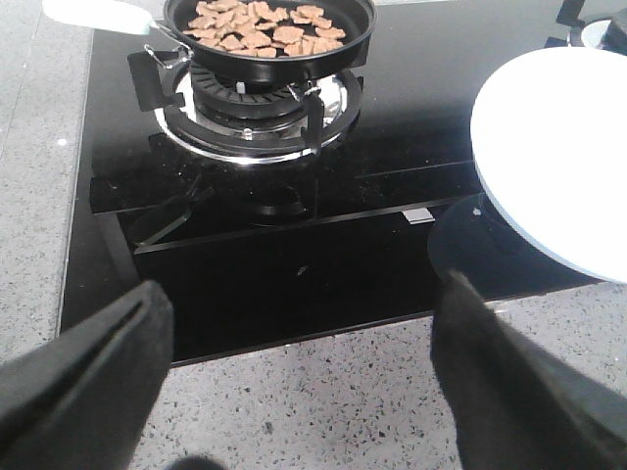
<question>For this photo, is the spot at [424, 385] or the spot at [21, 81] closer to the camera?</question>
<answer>the spot at [424, 385]</answer>
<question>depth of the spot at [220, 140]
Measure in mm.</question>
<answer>379 mm</answer>
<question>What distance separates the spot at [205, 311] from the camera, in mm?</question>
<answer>292 mm</answer>
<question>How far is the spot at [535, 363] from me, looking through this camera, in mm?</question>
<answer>77 mm</answer>
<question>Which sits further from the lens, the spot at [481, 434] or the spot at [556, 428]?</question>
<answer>the spot at [481, 434]</answer>
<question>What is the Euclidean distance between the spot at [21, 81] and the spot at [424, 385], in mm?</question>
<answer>444 mm</answer>
